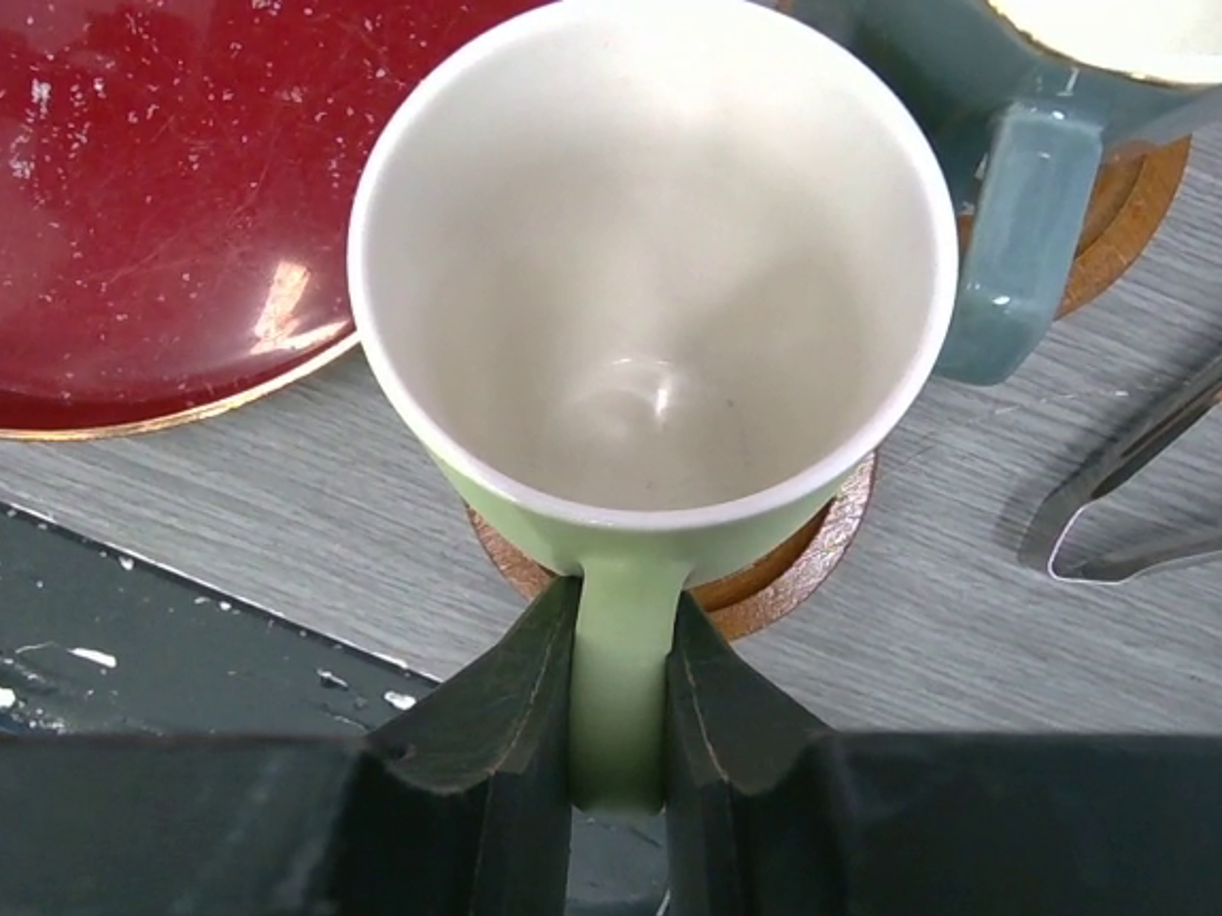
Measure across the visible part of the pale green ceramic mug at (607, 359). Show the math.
True size ≈ 7.4 cm
Edges: (355, 200), (829, 500)
Apparent size = √((829 − 355)² + (500 − 200)²) = 561 px
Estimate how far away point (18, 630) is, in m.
0.240
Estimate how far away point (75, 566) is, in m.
0.237
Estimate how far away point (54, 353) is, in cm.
22.7
